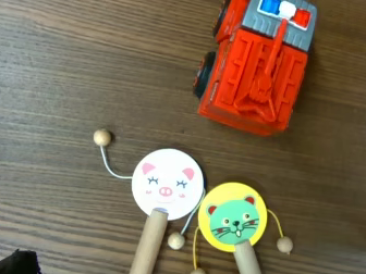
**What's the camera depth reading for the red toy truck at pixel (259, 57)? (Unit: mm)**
195mm

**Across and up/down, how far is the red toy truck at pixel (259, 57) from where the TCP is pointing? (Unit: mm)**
right: 28mm, up: 30mm

